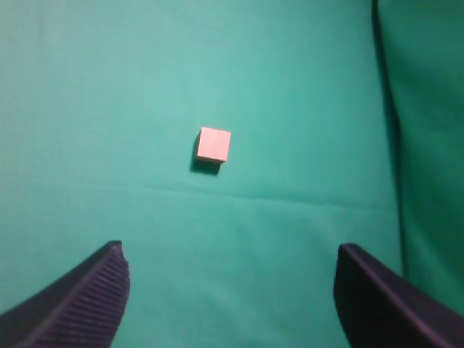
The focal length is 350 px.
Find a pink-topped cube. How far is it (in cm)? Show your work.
Pixel: (214, 141)
Endpoints: (211, 161), (216, 129)
Size in the image = sqrt((216 - 211)^2 + (161 - 129)^2) = 32 px
Physical size: about 3.1 cm
Distance from the camera = focal length * physical size / size in the image = 350 * 3.1 / 32 = 33.9 cm
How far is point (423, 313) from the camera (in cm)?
7.7
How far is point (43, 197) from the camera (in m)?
0.336
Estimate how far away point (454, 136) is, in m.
0.349
